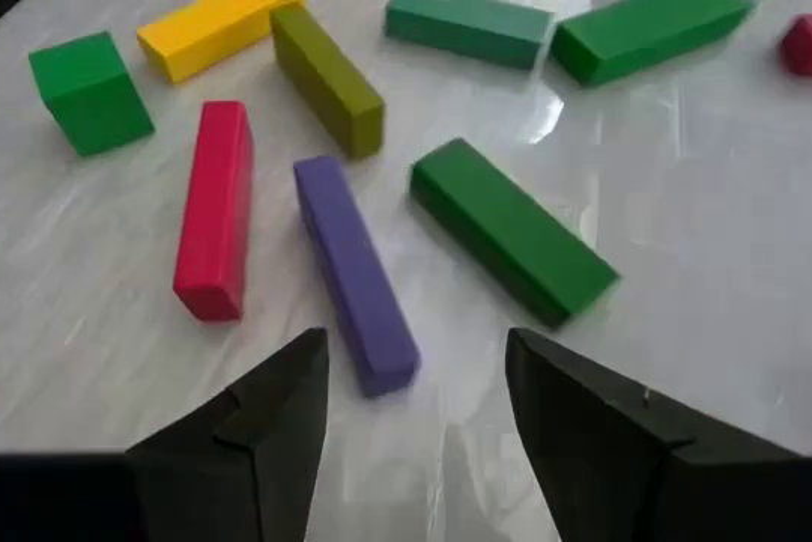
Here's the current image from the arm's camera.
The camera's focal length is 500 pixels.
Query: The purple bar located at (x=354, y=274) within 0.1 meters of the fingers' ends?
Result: yep
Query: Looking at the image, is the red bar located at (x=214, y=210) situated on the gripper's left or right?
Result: left
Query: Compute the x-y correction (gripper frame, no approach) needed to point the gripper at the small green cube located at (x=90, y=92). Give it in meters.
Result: 0.112 meters left, 0.054 meters up
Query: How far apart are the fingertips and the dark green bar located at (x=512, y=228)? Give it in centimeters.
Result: about 7.3 centimeters
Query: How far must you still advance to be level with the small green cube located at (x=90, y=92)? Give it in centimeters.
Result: about 9.7 centimeters
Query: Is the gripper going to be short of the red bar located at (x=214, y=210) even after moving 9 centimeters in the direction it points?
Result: nope
